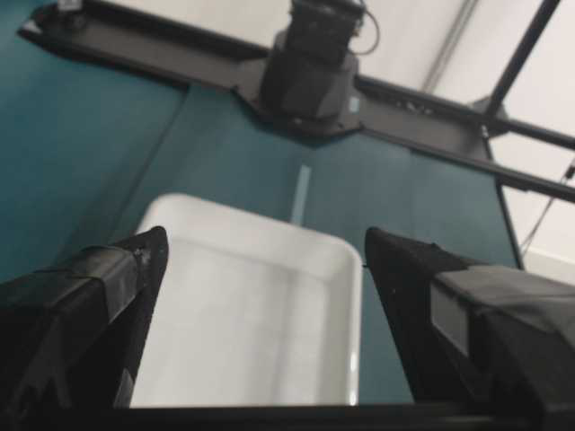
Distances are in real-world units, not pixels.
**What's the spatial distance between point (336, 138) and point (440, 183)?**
Roughly 15.7 cm.

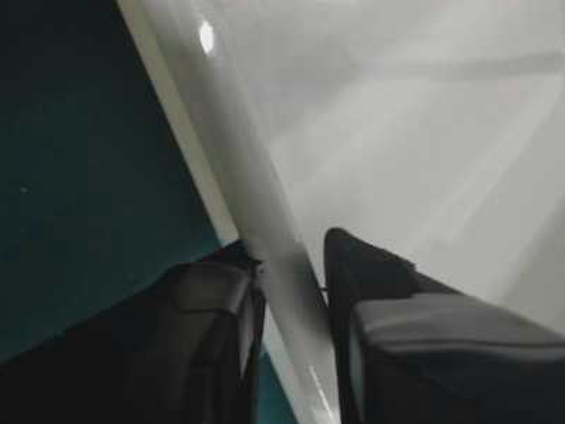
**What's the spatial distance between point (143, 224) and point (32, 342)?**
Roughly 3.3 cm.

